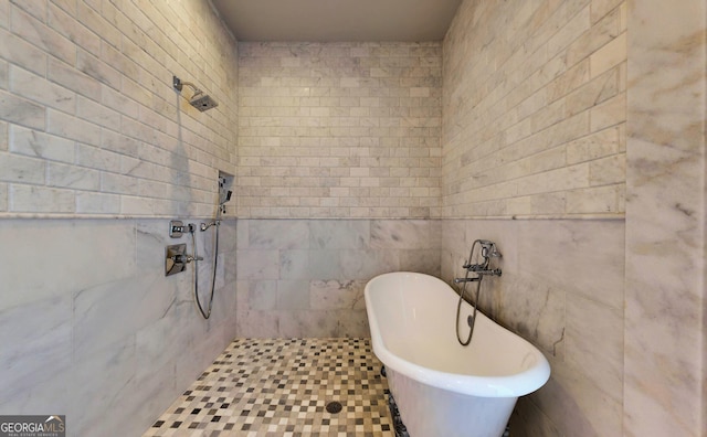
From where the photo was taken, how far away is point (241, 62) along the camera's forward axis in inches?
101

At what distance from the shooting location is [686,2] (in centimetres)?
59

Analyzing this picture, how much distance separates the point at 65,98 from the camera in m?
1.03

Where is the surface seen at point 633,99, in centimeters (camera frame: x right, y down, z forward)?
(74, -31, 70)

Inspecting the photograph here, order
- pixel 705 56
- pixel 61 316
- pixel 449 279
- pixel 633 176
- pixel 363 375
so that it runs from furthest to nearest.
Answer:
pixel 449 279 → pixel 363 375 → pixel 61 316 → pixel 633 176 → pixel 705 56

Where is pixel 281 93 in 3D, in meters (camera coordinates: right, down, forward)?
(-0.70, -1.21, 2.54)

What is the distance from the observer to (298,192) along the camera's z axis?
8.40ft

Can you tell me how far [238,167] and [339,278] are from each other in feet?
4.79

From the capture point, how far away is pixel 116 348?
125 cm

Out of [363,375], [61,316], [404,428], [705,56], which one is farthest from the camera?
[363,375]

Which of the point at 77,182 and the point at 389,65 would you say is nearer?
the point at 77,182

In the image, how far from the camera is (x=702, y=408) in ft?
1.86

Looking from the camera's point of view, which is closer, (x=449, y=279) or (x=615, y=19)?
(x=615, y=19)

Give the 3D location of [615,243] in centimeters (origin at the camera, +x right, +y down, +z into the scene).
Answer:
(85, 8, 85)

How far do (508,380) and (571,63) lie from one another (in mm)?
1189

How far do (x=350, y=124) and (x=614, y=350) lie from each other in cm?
233

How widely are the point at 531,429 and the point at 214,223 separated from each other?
7.44 ft

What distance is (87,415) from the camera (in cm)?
112

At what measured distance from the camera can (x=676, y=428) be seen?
0.60m

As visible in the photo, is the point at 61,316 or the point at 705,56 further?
the point at 61,316

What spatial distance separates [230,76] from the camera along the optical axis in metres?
2.40

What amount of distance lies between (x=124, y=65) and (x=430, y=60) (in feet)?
7.78

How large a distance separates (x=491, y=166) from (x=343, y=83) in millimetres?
1637
